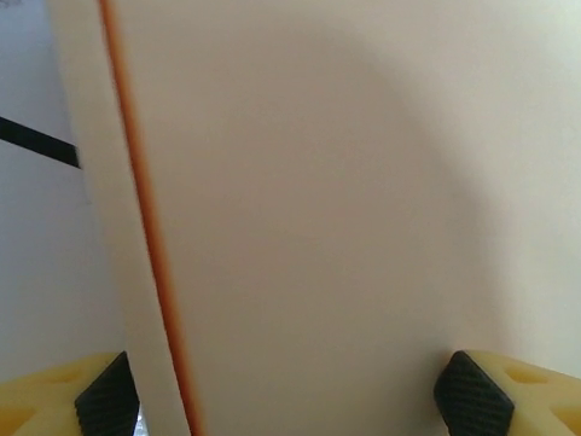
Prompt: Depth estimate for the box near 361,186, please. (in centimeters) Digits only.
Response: 7.8

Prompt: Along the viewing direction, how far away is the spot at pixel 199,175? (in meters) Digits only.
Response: 0.068

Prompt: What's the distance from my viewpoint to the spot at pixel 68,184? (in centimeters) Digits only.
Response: 9.5

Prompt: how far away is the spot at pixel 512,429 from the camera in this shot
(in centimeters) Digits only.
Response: 7.1

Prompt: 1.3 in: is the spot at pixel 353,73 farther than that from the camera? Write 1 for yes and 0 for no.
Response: 1

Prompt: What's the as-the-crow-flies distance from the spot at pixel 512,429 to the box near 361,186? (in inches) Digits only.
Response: 1.7

